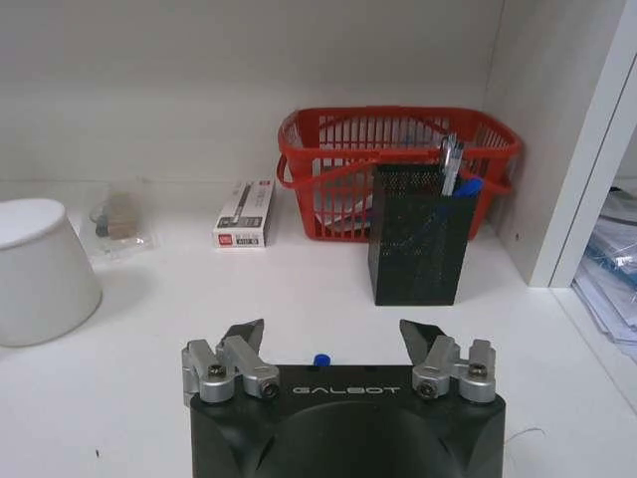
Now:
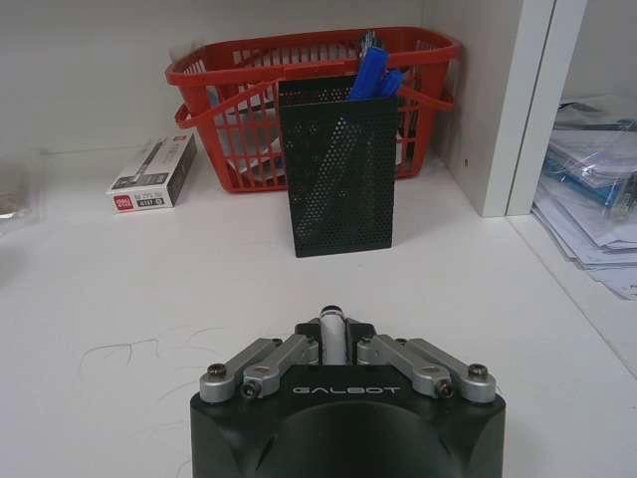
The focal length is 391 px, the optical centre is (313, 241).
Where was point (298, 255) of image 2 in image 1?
[376, 304]
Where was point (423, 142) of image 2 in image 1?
[480, 215]
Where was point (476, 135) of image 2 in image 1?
[529, 218]
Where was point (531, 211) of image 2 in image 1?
[572, 286]
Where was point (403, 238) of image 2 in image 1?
[464, 298]
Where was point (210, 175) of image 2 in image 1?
[294, 221]
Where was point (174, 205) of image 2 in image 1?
[266, 246]
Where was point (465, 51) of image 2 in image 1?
[524, 146]
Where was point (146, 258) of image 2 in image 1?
[251, 292]
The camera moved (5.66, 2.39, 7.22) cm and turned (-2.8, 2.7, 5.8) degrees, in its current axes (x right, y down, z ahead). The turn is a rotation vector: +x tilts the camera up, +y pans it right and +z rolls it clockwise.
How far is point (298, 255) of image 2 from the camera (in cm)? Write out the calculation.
Same point in image 1: (376, 304)
Lens distortion: small
With the camera's turn undone = (376, 304) rotated by (2.8, -2.7, -5.8) degrees = (362, 279)
Parallax in x = 362 − 298 = 64 px
Pixels from centre = 362 − 313 = 49 px
Depth = (focal length × move right − pixels from centre × move ahead) ÷ parallax = (391 × 5.66 − 49 × 7.22) ÷ 64 = (2213.06 − 353.78) ÷ 64 = 1859.28 ÷ 64 = 29.1 cm
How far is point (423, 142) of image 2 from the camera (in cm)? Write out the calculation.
Same point in image 1: (480, 215)
Lens distortion: small
With the camera's turn undone = (480, 215) rotated by (2.8, -2.7, -5.8) degrees = (455, 181)
Parallax in y = 181 − 142 = 39 px
Pixels from centre = 181 − 241 = -60 px
Depth = (focal length × move down − pixels from centre × move ahead) ÷ parallax = (391 × 2.39 − (-60) × 7.22) ÷ 39 = (934.49 − (-433.2)) ÷ 39 = 1367.69 ÷ 39 = 35.1 cm
